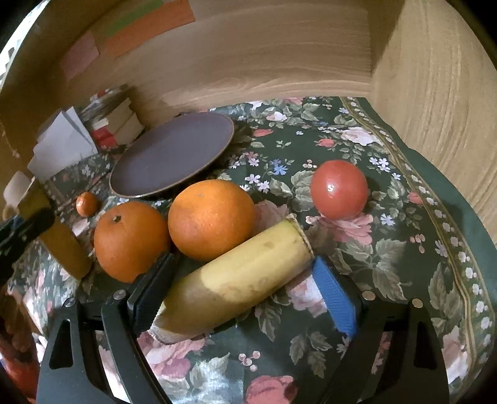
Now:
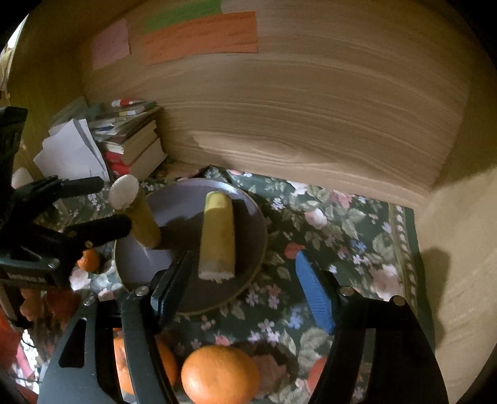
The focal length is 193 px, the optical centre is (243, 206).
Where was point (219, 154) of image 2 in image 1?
[186, 106]
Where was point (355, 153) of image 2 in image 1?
[290, 64]
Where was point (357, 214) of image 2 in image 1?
[311, 106]
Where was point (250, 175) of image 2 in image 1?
[214, 108]
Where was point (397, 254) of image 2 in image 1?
[360, 122]
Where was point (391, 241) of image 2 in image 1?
[351, 117]
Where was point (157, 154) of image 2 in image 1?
[136, 126]
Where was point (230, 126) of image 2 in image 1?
[189, 79]
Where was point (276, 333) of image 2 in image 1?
[265, 181]
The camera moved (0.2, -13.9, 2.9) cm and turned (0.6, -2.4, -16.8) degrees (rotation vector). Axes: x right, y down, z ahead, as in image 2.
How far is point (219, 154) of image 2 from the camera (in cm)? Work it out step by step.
Match in image 1: (186, 106)
Lens distortion: too large to triangulate
Estimated depth ≈ 33.3 cm
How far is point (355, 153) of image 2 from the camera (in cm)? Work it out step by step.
Match in image 1: (290, 64)
Lens distortion: too large to triangulate
Estimated depth ≈ 23.8 cm
